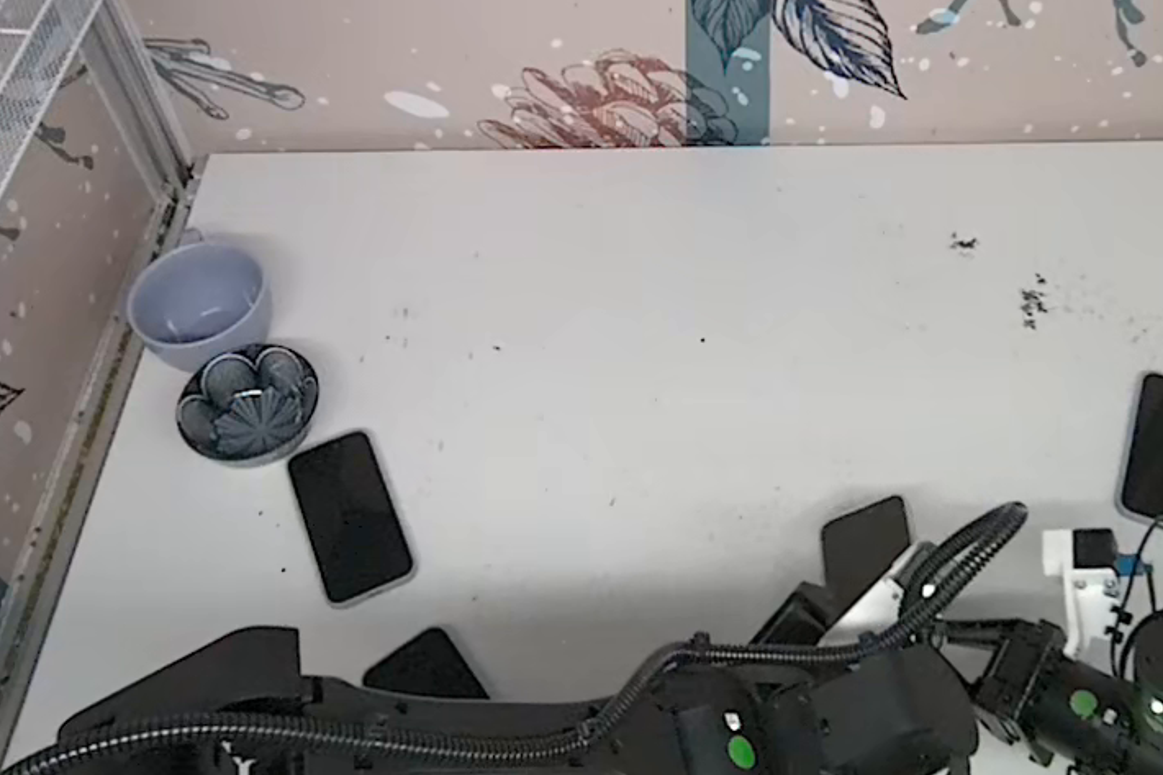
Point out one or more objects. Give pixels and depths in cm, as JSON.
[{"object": "black phone", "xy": [361, 544], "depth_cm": 95.8}, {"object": "black phone", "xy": [428, 661], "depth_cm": 89.4}]
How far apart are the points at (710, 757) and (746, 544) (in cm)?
42.3
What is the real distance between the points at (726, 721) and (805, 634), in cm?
14.3
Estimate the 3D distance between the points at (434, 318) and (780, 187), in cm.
37.5
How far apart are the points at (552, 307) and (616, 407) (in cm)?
13.0
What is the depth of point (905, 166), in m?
1.246
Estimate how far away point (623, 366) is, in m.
1.083
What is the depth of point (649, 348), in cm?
109.8
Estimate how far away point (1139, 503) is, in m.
0.979
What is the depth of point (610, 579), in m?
0.947
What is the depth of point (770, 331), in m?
1.104
